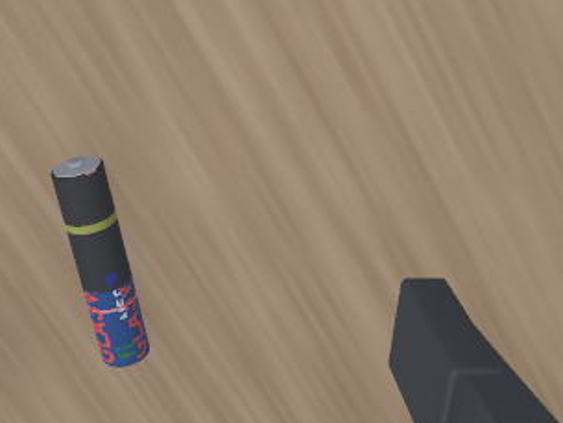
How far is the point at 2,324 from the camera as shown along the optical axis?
174mm

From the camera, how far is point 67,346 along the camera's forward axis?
17.7 cm

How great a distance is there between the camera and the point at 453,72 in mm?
152

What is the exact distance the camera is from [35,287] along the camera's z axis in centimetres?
17.0

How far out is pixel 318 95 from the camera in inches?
6.03

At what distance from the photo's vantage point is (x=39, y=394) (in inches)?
7.18

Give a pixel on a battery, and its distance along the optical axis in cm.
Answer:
[100,259], 15.5 cm

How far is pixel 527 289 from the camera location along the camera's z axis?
0.173m

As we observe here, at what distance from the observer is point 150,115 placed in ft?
0.504
